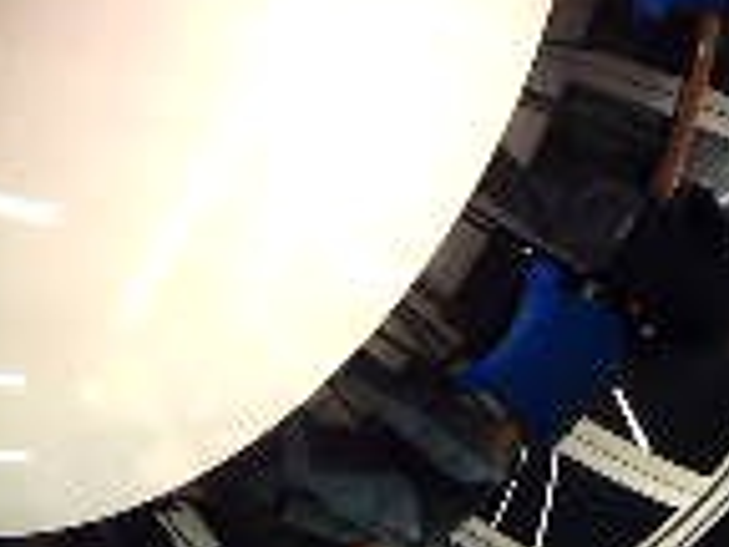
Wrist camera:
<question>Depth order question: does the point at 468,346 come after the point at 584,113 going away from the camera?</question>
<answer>No</answer>
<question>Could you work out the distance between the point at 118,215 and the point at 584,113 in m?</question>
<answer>2.603m</answer>
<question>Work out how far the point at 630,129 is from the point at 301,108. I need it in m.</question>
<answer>2.540m</answer>
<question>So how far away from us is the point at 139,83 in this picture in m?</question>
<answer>0.089m</answer>
